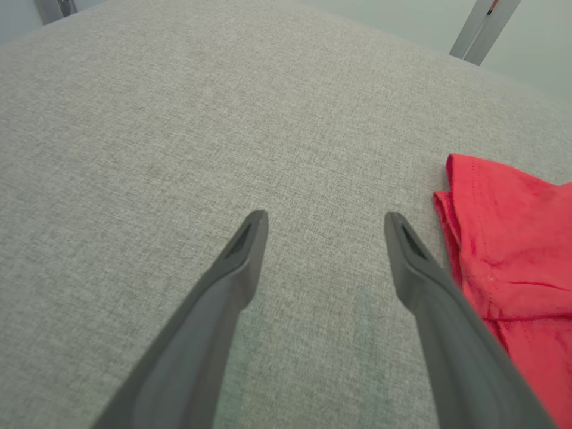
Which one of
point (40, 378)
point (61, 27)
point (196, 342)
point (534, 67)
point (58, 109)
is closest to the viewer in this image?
point (196, 342)

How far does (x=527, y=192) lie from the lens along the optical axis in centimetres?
15.4

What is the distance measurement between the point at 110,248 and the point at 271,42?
0.716ft

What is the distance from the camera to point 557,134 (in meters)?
0.227

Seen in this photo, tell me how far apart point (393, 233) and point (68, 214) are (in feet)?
0.481

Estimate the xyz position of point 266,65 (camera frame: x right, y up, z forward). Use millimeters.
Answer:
(-15, 120, 231)

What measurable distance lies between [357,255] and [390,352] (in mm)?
46

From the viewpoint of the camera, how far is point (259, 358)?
0.392ft

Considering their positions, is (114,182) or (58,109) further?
(58,109)

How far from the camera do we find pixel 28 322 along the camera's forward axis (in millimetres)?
122

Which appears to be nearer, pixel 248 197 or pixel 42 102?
pixel 248 197

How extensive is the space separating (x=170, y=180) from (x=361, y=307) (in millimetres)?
116

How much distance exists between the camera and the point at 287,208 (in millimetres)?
154

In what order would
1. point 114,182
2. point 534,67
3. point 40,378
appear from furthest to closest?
point 534,67
point 114,182
point 40,378

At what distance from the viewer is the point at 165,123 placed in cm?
18.1

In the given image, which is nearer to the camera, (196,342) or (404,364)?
(196,342)

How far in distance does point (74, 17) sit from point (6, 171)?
207mm

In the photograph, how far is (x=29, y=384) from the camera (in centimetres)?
11.3

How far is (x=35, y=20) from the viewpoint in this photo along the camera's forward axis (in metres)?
0.571

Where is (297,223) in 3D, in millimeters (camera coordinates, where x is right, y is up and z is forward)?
(6, -4, 150)

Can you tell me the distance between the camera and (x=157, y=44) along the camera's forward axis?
9.30 inches

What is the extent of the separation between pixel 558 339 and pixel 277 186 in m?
0.152

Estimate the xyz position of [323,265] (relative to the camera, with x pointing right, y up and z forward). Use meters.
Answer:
(0.018, -0.025, 0.140)
